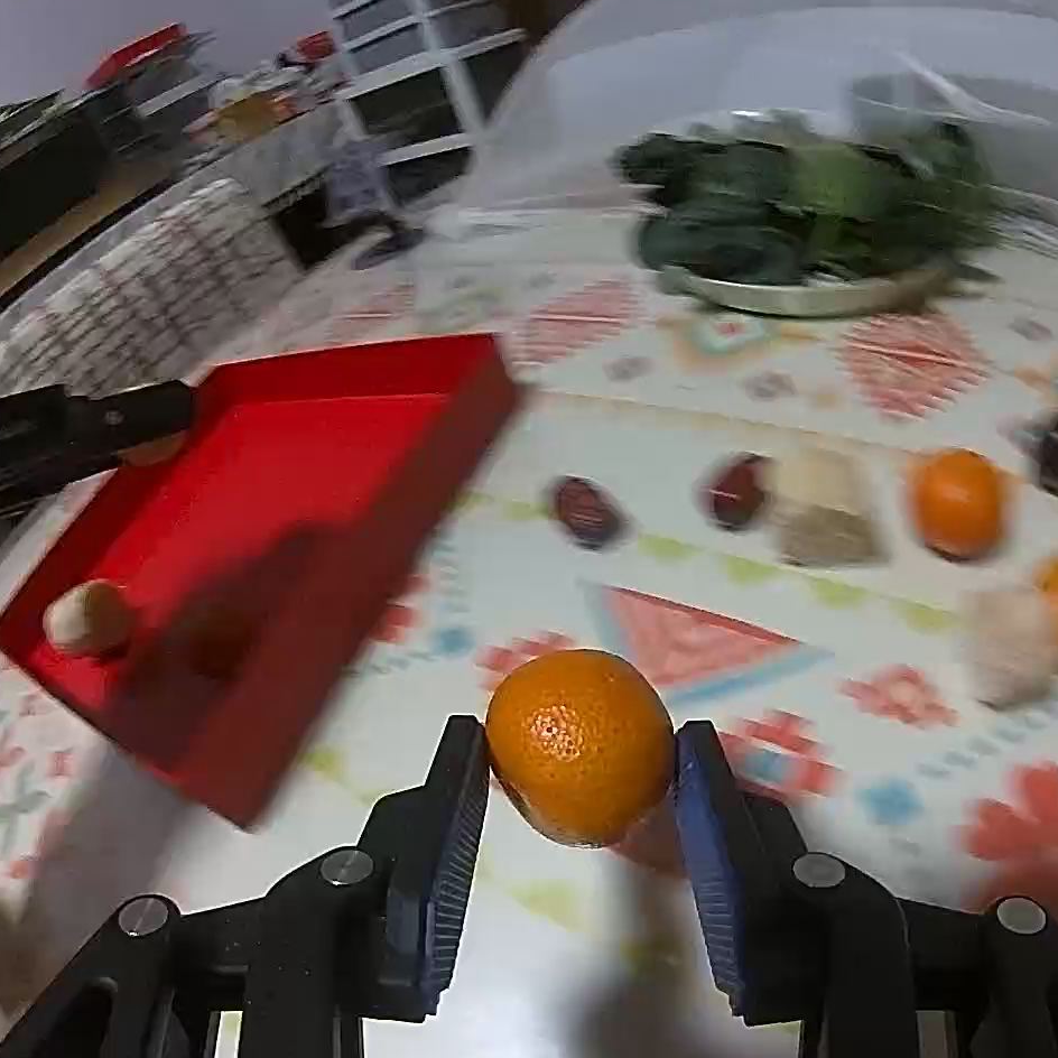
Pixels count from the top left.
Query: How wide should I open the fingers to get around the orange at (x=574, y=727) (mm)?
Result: About 30 mm.
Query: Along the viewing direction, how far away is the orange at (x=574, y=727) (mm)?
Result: The camera is 109 mm from the orange at (x=574, y=727).
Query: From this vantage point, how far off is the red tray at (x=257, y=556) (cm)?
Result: 29.9 cm.
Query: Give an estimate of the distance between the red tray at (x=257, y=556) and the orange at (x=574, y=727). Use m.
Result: roughly 0.243 m
